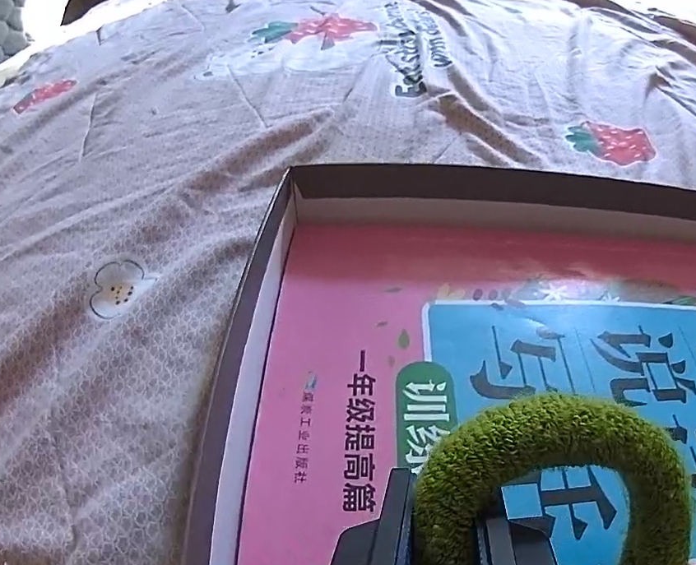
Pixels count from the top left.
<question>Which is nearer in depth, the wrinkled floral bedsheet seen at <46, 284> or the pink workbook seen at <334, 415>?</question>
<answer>pink workbook</answer>
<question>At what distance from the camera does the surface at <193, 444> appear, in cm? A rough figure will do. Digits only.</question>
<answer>16</answer>
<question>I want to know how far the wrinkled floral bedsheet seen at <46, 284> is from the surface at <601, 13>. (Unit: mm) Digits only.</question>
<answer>677</answer>
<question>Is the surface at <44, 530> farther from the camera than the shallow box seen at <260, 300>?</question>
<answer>No.</answer>
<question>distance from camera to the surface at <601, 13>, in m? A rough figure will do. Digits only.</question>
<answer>0.55</answer>
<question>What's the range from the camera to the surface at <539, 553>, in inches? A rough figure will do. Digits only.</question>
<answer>3</answer>
